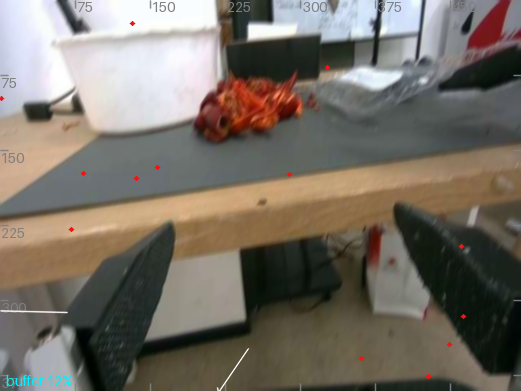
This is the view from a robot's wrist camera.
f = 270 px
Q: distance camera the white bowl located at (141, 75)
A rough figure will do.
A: Looks like 314 millimeters.
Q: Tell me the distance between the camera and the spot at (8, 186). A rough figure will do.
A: Close to 231 millimeters.
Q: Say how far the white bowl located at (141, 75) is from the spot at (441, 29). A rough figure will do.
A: I'd say 3279 millimeters.
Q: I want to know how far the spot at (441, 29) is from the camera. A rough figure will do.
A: Estimated at 2649 millimeters.
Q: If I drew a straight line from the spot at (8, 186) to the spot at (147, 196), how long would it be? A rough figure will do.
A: My estimate is 149 millimeters.
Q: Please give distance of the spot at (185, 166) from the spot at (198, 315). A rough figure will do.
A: Straight line: 885 millimeters.
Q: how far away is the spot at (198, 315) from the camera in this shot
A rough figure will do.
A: Maybe 1020 millimeters.
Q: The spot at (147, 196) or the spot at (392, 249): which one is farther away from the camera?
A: I think the spot at (392, 249).
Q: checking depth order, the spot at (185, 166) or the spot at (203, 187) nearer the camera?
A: The spot at (203, 187) is closer.
